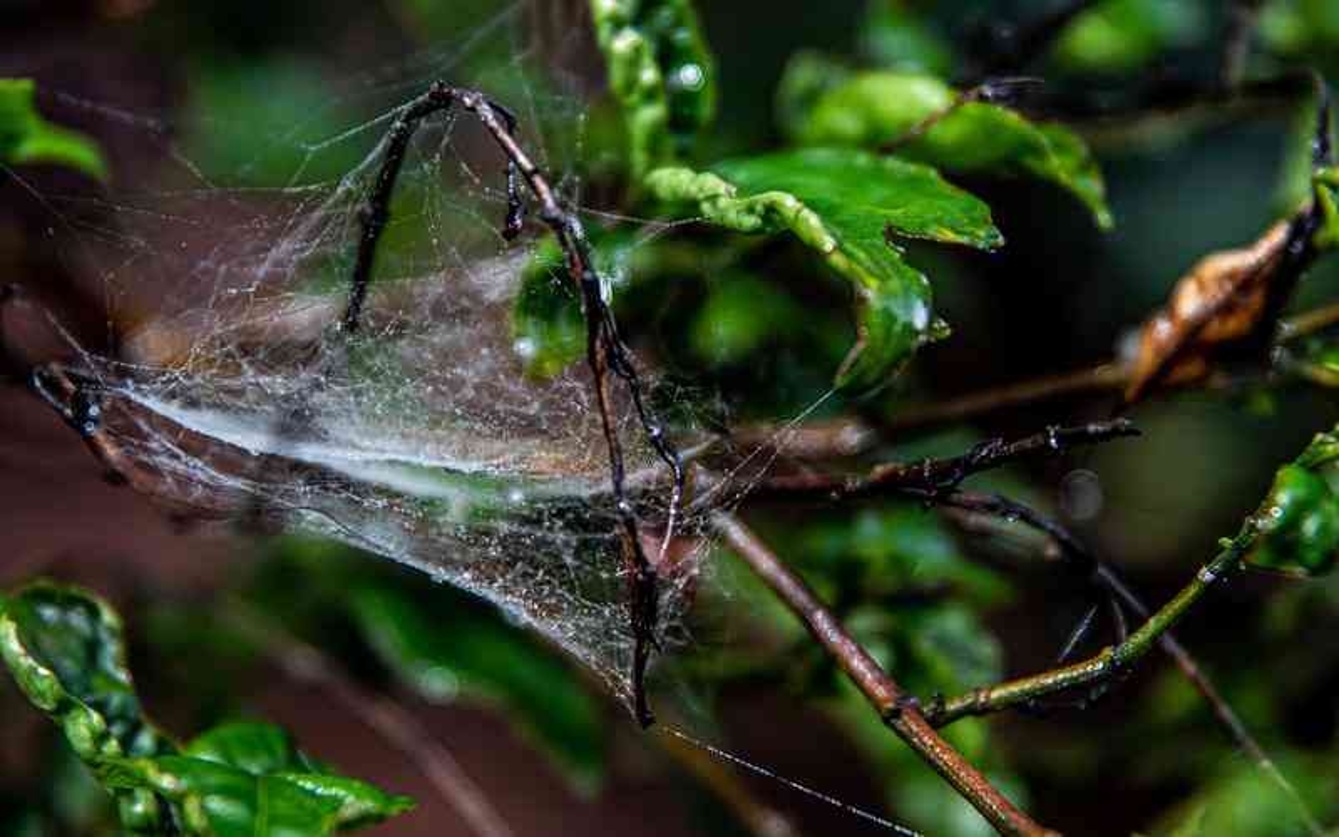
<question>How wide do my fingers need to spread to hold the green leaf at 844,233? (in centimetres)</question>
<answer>4.0 cm.</answer>
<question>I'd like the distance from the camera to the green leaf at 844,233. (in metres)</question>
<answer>0.308 m.</answer>
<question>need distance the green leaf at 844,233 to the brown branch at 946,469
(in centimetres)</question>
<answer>4.6 cm.</answer>
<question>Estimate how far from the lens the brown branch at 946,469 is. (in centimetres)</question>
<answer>31.9 cm.</answer>
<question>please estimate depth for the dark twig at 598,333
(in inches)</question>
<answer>12.4 in.</answer>
